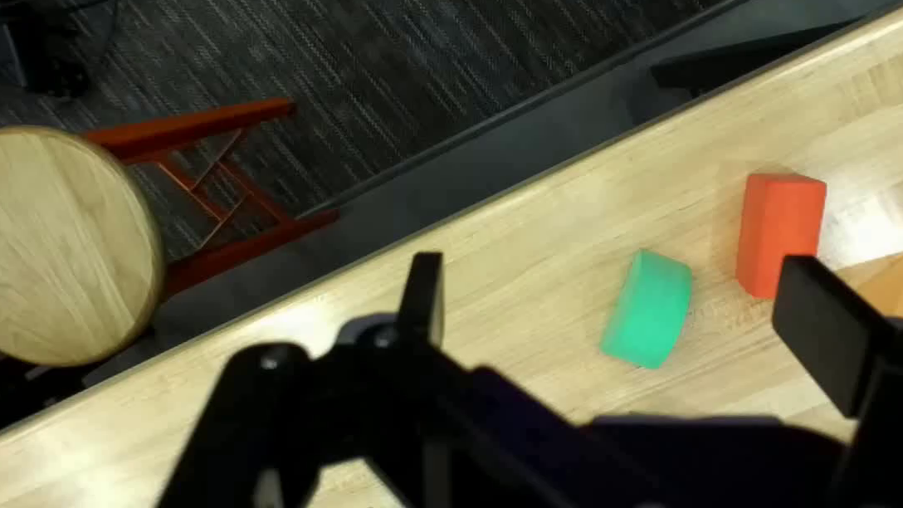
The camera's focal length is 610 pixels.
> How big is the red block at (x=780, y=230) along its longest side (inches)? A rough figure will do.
roughly 3 inches
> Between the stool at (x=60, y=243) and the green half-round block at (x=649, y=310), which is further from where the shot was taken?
the stool
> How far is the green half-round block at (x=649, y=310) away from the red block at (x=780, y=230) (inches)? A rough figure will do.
roughly 4 inches
